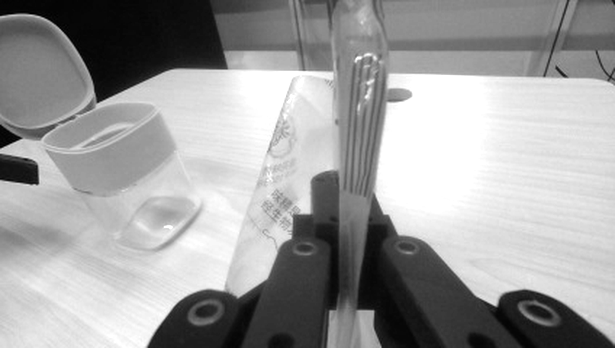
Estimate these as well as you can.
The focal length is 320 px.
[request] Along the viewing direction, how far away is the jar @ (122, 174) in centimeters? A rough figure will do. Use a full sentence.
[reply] The jar @ (122, 174) lies at roughly 22 centimetres from the camera.
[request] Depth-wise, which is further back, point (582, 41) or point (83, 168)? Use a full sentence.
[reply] Comparing point (582, 41) with point (83, 168), the object at greater depth is point (582, 41).
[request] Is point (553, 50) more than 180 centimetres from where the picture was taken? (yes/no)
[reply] no
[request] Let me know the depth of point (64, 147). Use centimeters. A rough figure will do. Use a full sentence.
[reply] The distance from the camera to point (64, 147) is 24 centimetres.
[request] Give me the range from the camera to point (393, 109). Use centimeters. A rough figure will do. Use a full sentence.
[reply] The range from the camera to point (393, 109) is 41 centimetres.
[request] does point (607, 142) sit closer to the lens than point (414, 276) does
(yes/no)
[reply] no
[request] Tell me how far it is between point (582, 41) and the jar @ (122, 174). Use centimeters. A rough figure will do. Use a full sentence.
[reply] A string stretched from point (582, 41) to the jar @ (122, 174) would measure 169 centimetres.
